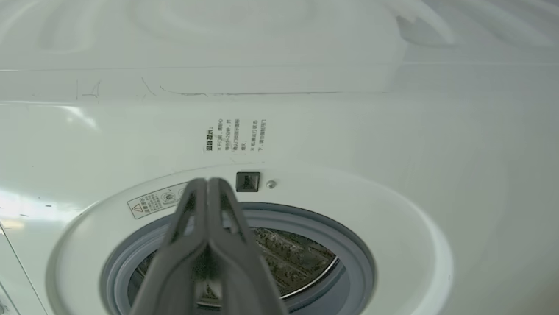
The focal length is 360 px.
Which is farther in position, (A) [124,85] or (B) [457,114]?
(B) [457,114]

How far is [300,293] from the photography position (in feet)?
2.047

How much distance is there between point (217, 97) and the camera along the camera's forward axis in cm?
26.7

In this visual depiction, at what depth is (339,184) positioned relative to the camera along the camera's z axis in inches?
14.34

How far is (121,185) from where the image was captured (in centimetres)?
29.8

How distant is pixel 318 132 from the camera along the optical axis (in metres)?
0.300

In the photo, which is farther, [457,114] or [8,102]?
[457,114]

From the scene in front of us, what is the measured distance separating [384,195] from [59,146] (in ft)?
0.999

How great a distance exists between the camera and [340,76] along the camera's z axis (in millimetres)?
305

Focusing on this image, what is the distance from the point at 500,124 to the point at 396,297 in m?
0.278

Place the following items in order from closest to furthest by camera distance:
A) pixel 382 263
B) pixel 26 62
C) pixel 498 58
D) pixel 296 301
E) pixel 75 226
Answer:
pixel 26 62, pixel 75 226, pixel 498 58, pixel 382 263, pixel 296 301

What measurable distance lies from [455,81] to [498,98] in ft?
0.108

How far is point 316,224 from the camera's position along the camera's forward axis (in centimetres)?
39.3

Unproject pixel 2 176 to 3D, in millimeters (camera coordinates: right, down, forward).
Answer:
(-239, 16, 272)

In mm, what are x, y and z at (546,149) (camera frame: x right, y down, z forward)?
(226, -7, 355)

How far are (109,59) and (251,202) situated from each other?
0.191 m

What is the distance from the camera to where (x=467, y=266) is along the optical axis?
1.456 feet

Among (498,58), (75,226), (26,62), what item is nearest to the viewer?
(26,62)

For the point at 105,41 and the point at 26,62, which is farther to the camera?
the point at 105,41

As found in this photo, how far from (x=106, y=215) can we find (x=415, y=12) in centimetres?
44.8

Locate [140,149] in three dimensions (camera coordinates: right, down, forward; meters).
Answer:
(-0.112, -0.007, 0.279)

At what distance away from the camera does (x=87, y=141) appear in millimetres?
267

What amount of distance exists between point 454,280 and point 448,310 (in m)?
0.070
